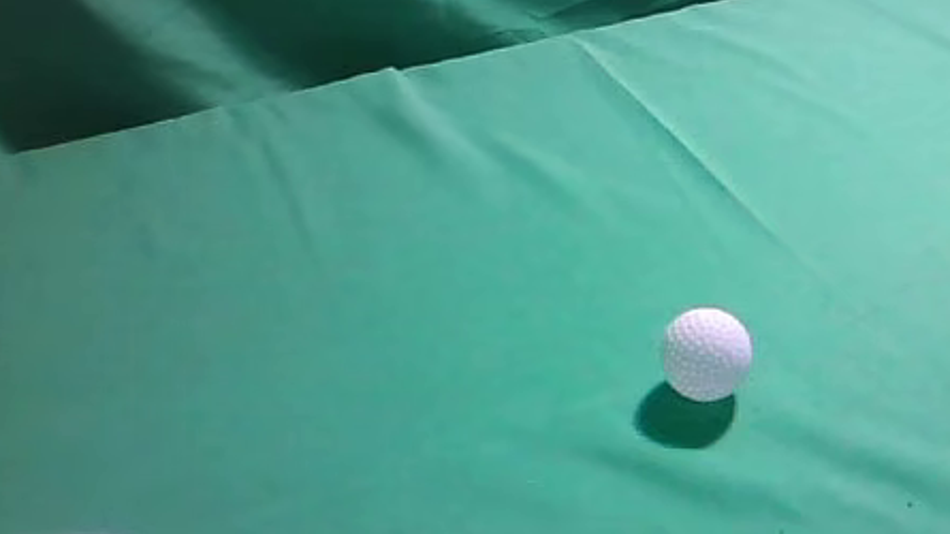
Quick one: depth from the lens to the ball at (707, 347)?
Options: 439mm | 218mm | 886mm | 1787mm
439mm
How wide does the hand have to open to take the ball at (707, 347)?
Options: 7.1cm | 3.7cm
3.7cm
